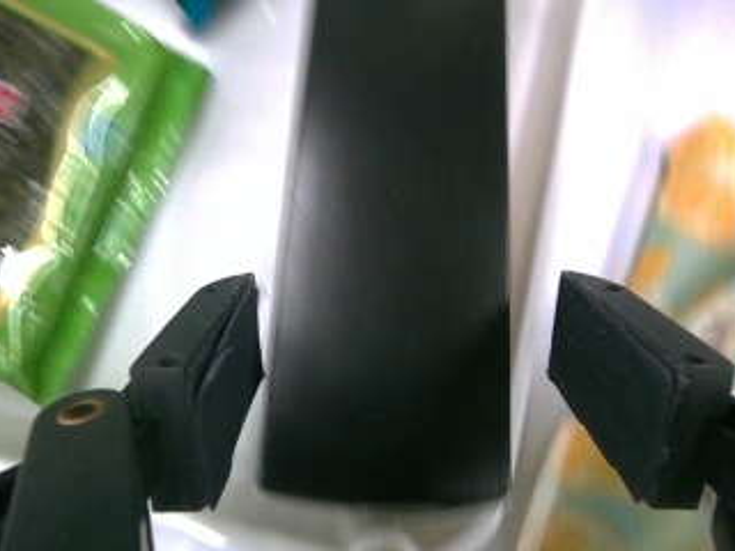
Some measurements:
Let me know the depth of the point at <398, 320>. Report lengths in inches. Estimated at 3.9 in.
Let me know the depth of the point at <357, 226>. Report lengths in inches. Estimated at 4.1 in.
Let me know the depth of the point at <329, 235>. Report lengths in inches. Estimated at 4.1 in.
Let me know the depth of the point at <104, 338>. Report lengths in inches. Estimated at 5.7 in.
